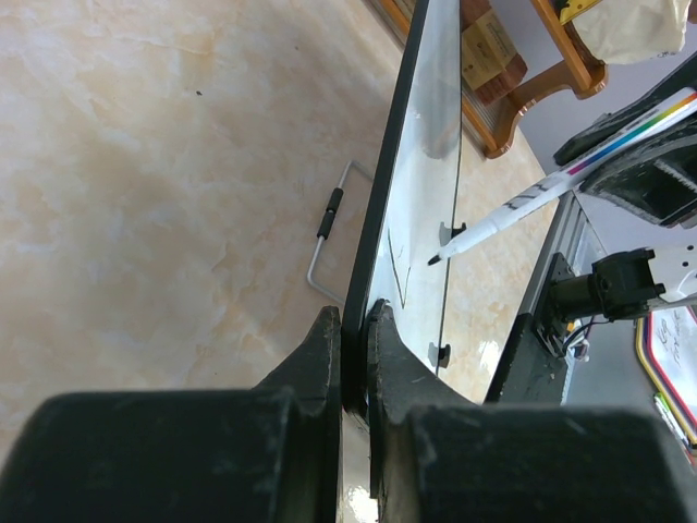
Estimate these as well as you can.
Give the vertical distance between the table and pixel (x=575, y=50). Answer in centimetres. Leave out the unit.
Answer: 15.9
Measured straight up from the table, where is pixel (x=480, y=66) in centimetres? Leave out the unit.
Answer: 5.1
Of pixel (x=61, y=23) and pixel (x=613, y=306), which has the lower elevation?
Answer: pixel (x=61, y=23)
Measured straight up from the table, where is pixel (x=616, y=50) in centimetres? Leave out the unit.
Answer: 19.6
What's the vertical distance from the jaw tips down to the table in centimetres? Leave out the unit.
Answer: 17.7
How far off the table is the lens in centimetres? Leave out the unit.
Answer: 28.8
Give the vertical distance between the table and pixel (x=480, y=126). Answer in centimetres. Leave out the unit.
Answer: 2.0
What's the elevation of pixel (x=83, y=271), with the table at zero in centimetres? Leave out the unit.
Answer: 0.0
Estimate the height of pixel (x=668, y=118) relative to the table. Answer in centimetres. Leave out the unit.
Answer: 26.5
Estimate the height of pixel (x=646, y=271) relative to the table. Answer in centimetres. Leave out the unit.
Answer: 14.0
